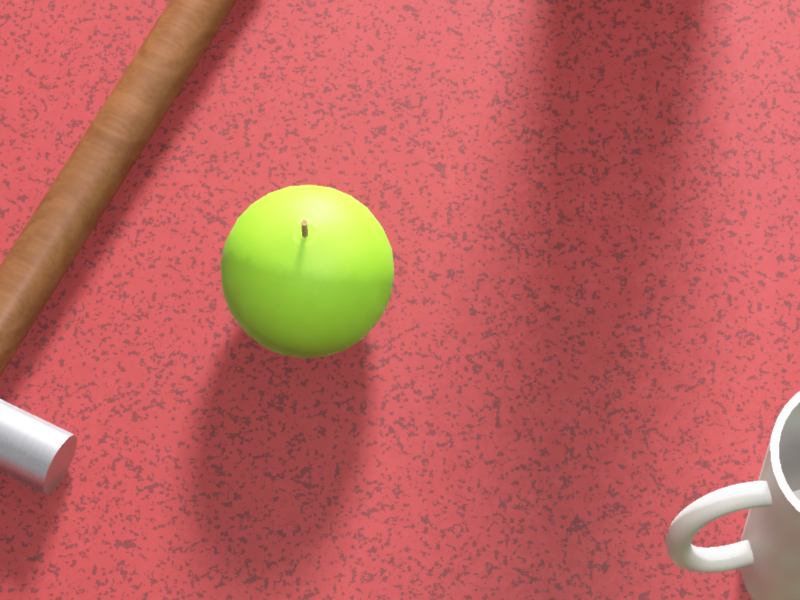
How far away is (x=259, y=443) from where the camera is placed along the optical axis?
46.30 inches

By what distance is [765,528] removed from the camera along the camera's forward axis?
1.089 metres

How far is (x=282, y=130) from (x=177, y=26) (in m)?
0.064

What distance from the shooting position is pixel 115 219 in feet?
4.010

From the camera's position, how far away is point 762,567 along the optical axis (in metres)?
1.115

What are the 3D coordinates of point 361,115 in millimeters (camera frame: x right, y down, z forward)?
(-17, -81, 1245)

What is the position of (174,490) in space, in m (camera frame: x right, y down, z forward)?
(-0.093, 0.078, 1.167)

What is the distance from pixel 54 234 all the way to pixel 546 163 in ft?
0.706

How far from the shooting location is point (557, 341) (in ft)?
3.926

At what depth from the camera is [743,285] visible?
1208mm

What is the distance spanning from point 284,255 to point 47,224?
0.114m

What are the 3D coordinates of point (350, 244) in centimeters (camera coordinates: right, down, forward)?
(-2.0, -2.2, 114.7)

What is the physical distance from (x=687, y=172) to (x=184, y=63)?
223 millimetres

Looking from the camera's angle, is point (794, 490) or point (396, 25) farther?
point (396, 25)

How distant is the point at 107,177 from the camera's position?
1207mm

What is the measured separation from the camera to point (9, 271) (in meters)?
1.183

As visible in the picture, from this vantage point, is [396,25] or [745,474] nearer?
[745,474]

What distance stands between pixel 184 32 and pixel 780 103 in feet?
0.861

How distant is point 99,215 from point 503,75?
190mm

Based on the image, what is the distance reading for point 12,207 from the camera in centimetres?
122.5
